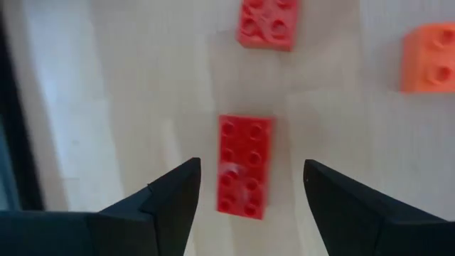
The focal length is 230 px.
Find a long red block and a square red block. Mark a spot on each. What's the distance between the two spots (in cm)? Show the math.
Long red block: at (244, 165), depth ~ 13.6 cm
Square red block: at (268, 23), depth ~ 12.6 cm
Offset in the image plane ~ 8.1 cm
Depth offset = 13.6 - 12.6 = 1.0 cm
Total distance = sqrt(offset in the image plane**2 + depth offset**2) = sqrt(8.1**2 + 1.0**2) = 8.2 cm
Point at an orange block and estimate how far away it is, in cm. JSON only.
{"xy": [429, 57], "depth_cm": 10.6}
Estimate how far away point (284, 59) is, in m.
0.143
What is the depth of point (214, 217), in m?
0.171
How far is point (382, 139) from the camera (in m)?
0.132
